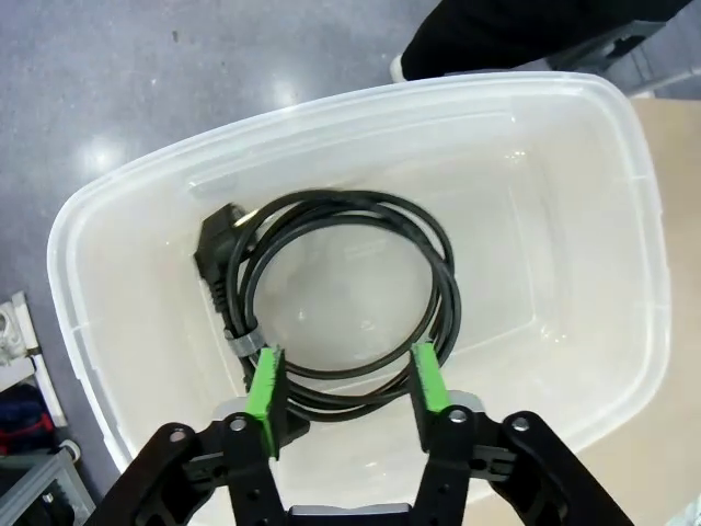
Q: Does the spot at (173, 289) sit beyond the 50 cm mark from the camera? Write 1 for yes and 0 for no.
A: 0
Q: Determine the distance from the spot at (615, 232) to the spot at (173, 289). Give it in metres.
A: about 0.300 m
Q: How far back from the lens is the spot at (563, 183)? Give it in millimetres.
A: about 253 mm
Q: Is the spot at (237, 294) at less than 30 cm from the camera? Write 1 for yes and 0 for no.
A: 1
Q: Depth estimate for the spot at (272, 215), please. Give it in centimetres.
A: about 24.0 cm
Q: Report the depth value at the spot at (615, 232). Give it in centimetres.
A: about 21.5 cm
